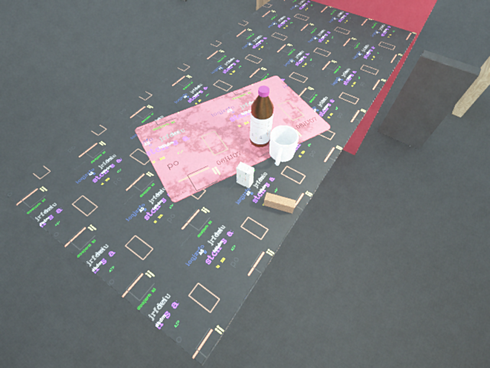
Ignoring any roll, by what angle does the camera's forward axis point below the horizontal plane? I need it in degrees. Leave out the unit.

57

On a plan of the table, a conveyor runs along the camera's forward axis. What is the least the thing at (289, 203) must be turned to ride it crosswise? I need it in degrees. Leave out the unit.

18

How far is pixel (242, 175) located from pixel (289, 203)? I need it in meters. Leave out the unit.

0.148

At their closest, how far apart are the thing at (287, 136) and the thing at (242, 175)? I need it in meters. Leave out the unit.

0.075

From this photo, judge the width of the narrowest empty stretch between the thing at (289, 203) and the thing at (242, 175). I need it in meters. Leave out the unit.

0.057

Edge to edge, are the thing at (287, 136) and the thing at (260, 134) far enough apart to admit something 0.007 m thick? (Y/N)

Y

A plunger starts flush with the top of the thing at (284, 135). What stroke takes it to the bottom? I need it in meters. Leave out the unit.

0.067

